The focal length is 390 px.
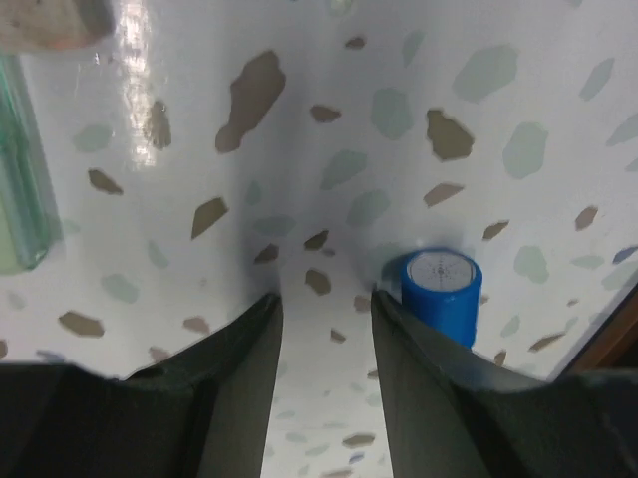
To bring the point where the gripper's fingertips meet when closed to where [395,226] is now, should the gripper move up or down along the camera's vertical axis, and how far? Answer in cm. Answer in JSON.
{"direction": "up", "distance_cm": 2.4}

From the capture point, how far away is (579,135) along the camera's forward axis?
12.4cm

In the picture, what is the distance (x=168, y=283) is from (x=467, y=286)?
103mm

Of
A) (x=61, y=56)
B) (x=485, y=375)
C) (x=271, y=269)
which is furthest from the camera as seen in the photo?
(x=271, y=269)

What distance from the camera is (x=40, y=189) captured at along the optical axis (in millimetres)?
113

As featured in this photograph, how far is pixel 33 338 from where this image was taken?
0.148 m

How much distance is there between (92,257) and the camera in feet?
0.426

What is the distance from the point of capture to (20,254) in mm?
114

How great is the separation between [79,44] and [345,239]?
0.091 meters

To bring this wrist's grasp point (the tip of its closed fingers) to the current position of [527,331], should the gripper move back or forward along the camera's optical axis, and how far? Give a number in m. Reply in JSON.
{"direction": "forward", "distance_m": 0.032}

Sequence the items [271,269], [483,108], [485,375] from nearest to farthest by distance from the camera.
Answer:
[485,375]
[483,108]
[271,269]

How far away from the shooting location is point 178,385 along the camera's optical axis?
56mm

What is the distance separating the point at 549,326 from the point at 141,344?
0.592ft

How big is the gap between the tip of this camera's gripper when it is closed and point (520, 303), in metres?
0.088

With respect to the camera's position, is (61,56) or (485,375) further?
(61,56)

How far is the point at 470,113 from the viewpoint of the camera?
116 millimetres

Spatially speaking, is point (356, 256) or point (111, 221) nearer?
point (111, 221)

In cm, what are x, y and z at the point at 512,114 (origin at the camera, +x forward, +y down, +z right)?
(11.7, -4.0, 5.6)

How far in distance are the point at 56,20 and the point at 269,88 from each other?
0.157ft

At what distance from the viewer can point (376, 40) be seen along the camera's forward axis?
10.1 centimetres

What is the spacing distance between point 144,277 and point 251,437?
70mm

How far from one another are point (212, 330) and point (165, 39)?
0.344 feet

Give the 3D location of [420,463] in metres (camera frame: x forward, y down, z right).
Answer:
(0.077, 0.044, 0.019)

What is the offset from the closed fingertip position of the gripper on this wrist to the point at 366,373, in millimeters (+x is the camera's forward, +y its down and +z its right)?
(37, 43, 20)

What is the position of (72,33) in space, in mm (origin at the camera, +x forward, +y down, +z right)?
(83, -45, -55)

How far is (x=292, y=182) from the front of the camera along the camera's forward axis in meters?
0.122

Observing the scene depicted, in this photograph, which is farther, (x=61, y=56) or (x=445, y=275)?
(x=445, y=275)
